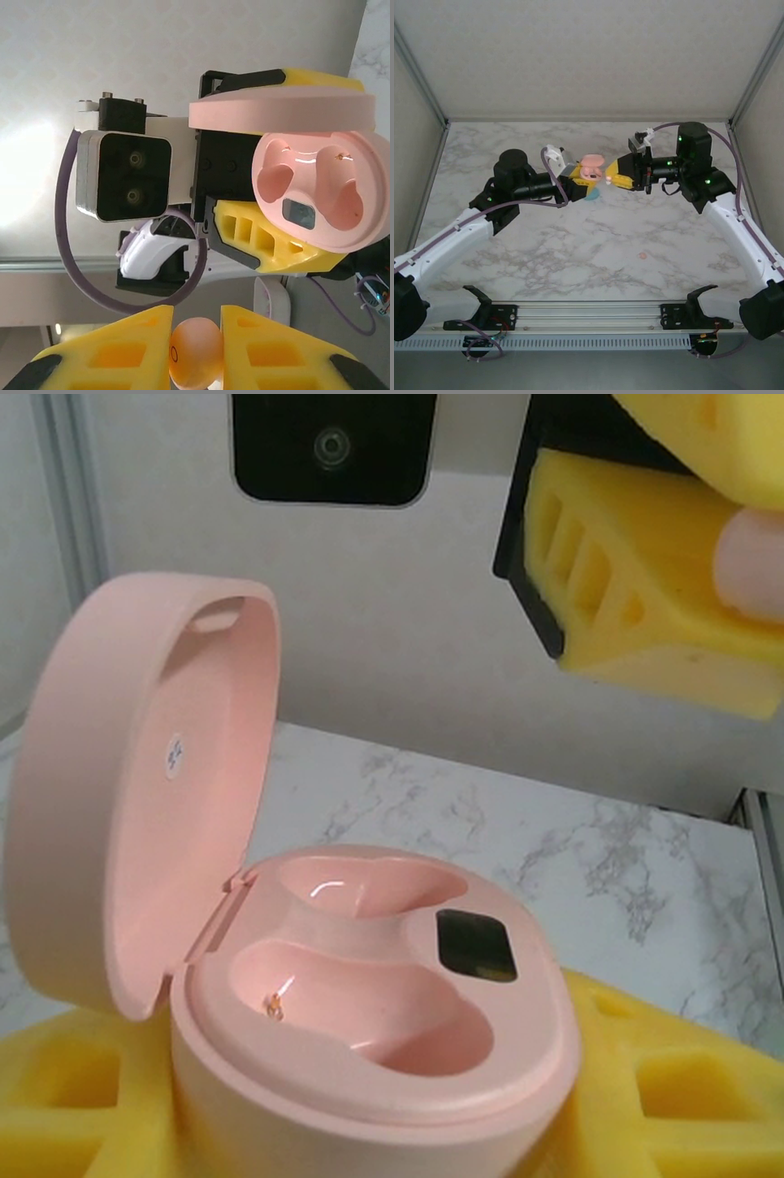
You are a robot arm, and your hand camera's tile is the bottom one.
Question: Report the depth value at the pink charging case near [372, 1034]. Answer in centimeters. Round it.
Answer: It's roughly 7 cm from the lens.

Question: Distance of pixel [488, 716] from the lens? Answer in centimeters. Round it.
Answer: Somewhere near 75 cm.

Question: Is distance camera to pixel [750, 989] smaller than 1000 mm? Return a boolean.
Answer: True

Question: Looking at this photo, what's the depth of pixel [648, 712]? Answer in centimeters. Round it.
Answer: Somewhere near 70 cm.

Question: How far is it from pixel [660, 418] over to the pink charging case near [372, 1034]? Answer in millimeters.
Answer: About 77 mm.

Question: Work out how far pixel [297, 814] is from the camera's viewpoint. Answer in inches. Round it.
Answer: The camera is 24 in from pixel [297, 814].

